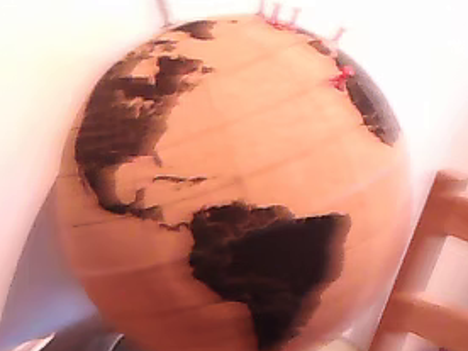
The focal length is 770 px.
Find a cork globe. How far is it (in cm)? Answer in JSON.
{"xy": [236, 189], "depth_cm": 43.5}
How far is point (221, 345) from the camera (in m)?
0.49
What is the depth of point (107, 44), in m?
0.56
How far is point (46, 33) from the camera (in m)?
0.52
